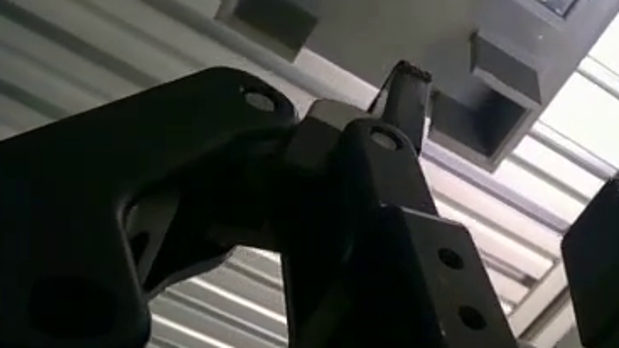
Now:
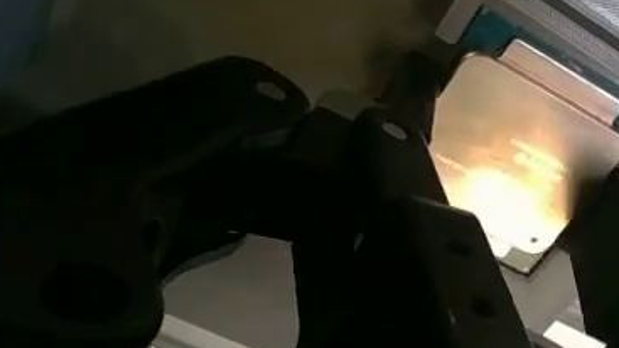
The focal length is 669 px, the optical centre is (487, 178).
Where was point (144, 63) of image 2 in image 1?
out of view
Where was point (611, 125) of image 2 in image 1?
out of view
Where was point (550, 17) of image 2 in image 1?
out of view
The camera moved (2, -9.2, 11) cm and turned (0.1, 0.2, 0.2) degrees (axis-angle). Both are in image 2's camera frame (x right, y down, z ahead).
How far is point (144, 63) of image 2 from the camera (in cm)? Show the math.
Match in image 1: out of view, so can't triangulate
Estimated depth ≈ 14.8 cm
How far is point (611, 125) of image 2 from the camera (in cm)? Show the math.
Match in image 1: out of view, so can't triangulate
Estimated depth ≈ 14.4 cm
